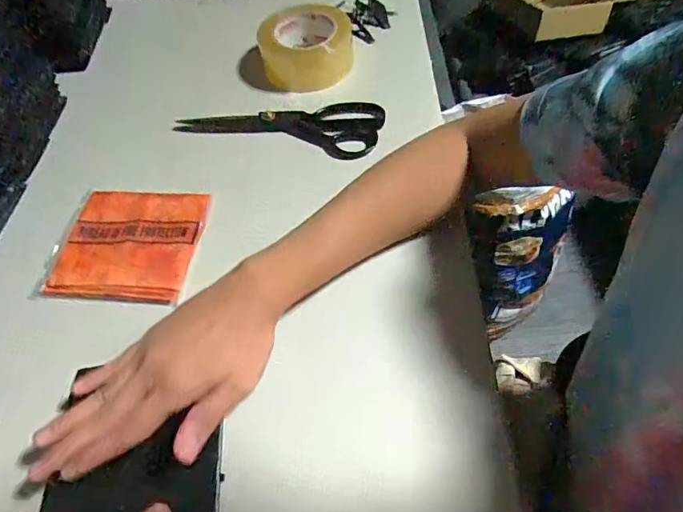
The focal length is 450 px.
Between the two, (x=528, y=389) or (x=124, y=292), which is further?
(x=528, y=389)

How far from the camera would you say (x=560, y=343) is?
3.980ft

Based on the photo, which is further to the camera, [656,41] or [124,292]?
[124,292]

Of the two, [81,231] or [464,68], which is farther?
[464,68]

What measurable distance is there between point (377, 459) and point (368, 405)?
4.4cm

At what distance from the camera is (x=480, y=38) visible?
1112 millimetres

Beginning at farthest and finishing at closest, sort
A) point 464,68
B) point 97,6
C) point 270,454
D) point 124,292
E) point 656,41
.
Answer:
1. point 464,68
2. point 97,6
3. point 124,292
4. point 270,454
5. point 656,41

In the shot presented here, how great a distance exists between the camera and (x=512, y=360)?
22.08 inches

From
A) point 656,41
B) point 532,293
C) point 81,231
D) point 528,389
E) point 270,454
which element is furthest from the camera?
point 532,293

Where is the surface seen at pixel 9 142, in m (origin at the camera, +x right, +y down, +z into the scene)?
(-0.350, -0.120, 0.498)

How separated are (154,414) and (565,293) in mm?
1178

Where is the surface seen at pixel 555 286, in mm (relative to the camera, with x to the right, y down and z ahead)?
(596, 87, 1233)

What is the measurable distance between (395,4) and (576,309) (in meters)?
0.946

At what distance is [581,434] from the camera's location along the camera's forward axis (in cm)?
34.8

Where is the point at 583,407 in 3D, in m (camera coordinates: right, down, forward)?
(0.195, 0.122, 0.356)

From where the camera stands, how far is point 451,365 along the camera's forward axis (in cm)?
42.5

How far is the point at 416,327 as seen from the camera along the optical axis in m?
0.434

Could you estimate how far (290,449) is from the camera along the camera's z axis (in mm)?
372

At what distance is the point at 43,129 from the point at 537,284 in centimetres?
89.0

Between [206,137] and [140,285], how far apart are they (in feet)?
0.684

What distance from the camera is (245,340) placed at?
0.341 metres

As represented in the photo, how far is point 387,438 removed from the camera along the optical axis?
0.391 metres

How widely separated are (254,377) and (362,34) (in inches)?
20.26
